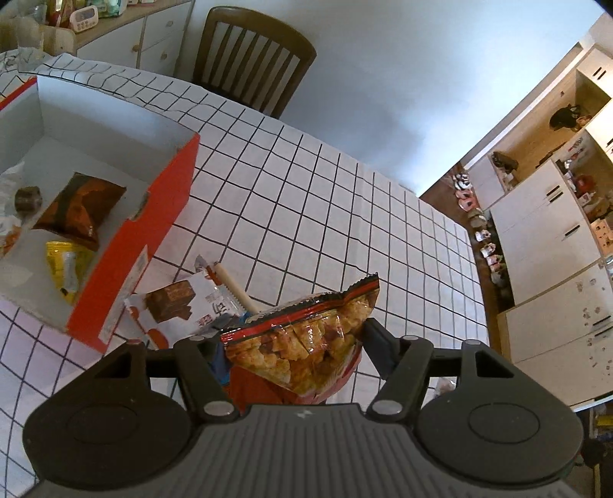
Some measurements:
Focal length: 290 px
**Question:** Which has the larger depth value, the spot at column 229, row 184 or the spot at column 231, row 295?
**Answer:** spot at column 229, row 184

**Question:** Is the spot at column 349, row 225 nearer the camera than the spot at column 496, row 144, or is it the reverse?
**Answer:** spot at column 349, row 225

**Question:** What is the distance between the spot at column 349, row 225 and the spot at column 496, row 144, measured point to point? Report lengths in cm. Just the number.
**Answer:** 282.2

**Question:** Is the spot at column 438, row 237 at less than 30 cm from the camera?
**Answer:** no

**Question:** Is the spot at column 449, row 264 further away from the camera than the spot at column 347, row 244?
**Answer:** yes

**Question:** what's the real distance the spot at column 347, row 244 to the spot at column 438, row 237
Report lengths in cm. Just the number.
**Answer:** 23.3

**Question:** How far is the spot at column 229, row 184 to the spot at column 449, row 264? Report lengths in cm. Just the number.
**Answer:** 41.2

